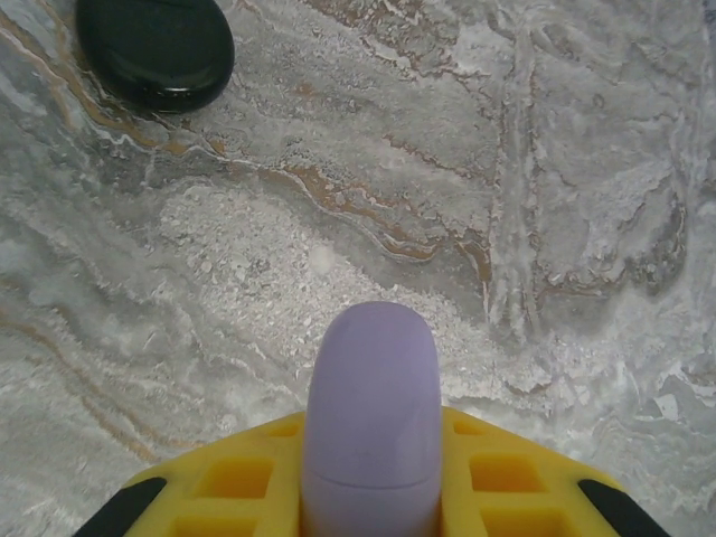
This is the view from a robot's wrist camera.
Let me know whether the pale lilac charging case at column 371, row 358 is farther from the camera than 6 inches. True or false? false
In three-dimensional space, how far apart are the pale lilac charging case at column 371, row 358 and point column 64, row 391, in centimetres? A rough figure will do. 12 centimetres
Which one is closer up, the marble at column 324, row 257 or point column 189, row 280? point column 189, row 280
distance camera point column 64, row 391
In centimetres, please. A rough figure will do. 14 centimetres
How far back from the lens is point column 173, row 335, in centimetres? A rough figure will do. 15 centimetres
